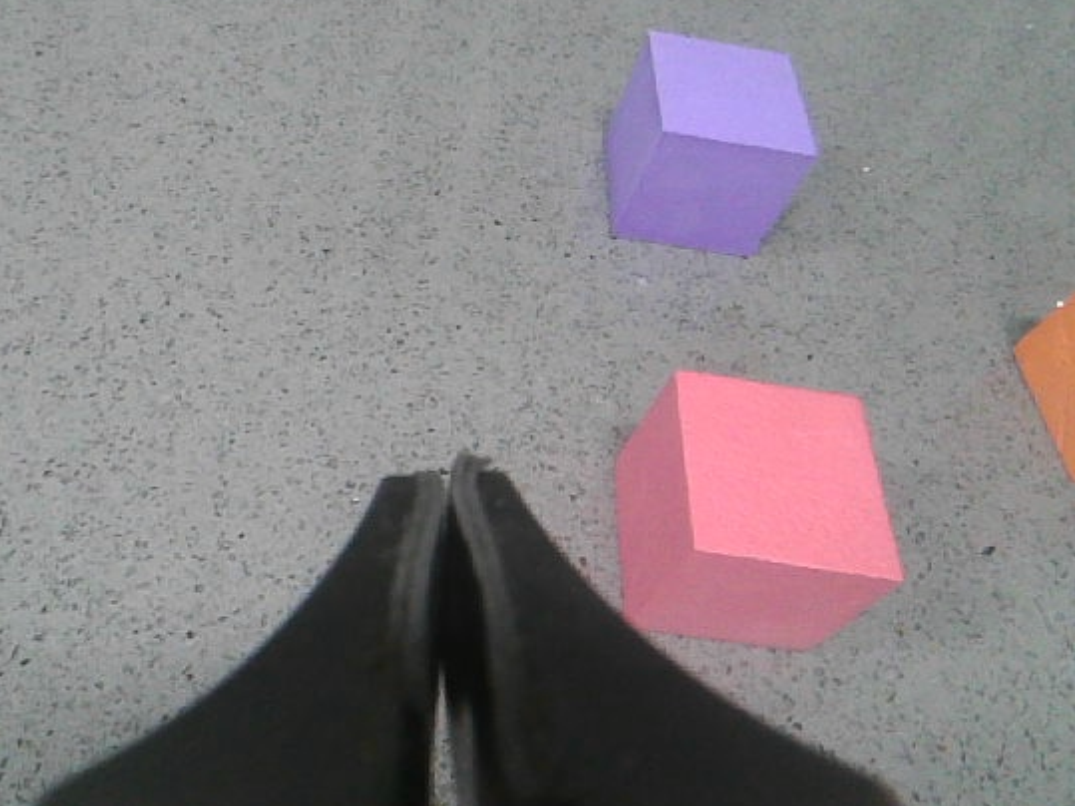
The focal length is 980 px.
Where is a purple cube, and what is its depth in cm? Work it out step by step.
Position in the image: (713, 146)
Opposite edges: (696, 246), (727, 45)
Size in pixels = √((727 − 696)² + (246 − 45)²) = 203 px
True size ≈ 8.2 cm
Distance = focal length × true size ÷ size in pixels = 980 × 8.2 ÷ 203 = 39.6 cm
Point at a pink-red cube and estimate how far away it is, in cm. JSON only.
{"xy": [756, 539], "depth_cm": 26.6}
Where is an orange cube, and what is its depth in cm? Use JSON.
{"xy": [1050, 346], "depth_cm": 38.9}
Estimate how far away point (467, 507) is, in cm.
10.8
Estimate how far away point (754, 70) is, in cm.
39.7
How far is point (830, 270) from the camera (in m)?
0.420
